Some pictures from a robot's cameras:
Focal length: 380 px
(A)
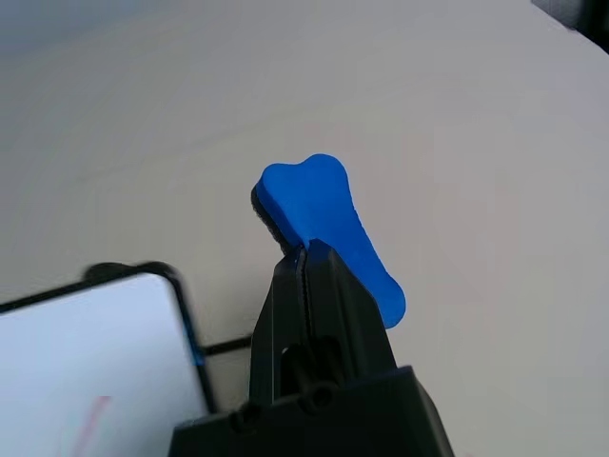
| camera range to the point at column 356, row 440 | 6 cm |
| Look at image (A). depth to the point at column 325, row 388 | 7 cm |
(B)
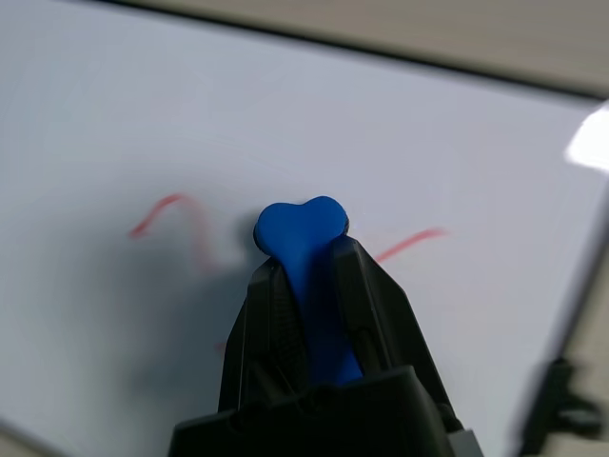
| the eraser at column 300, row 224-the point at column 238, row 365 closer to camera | the point at column 238, row 365 |
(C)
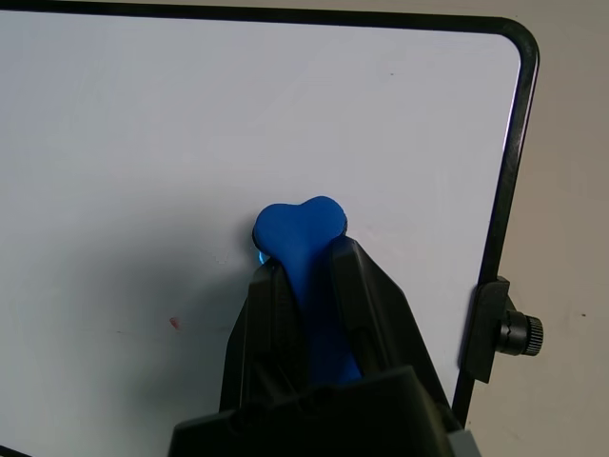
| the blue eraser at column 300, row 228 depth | 13 cm |
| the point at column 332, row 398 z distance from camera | 7 cm |
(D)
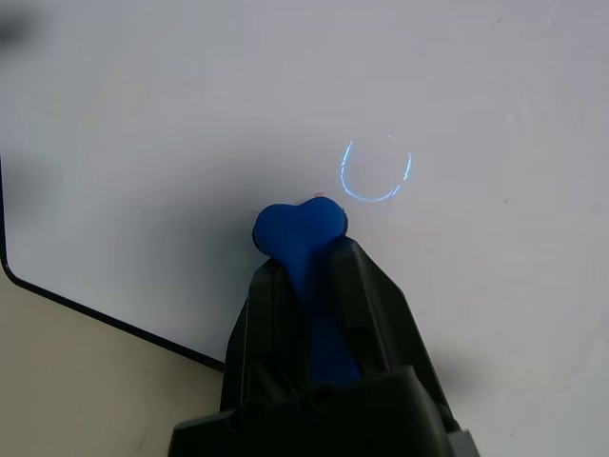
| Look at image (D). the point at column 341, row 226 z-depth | 12 cm |
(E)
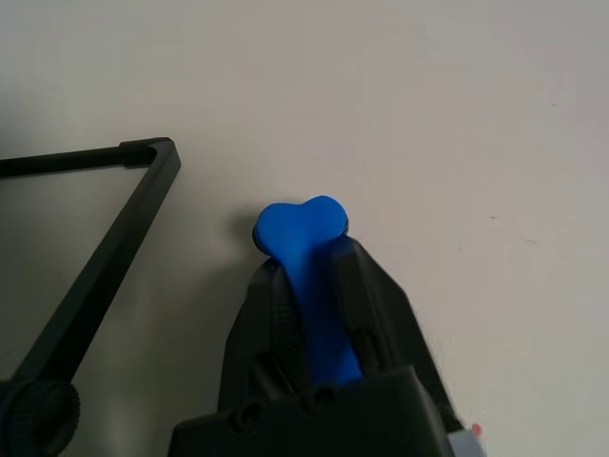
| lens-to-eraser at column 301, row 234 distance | 13 cm |
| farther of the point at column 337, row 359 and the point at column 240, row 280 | the point at column 240, row 280 |
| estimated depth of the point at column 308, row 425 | 6 cm |
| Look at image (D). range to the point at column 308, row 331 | 11 cm |
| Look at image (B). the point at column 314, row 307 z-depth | 12 cm |
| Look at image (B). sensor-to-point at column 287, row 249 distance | 12 cm |
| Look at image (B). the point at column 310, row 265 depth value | 12 cm |
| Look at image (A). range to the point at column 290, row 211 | 13 cm |
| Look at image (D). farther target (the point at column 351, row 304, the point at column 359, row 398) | the point at column 351, row 304 |
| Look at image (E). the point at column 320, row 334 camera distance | 12 cm |
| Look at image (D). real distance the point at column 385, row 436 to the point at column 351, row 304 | 4 cm |
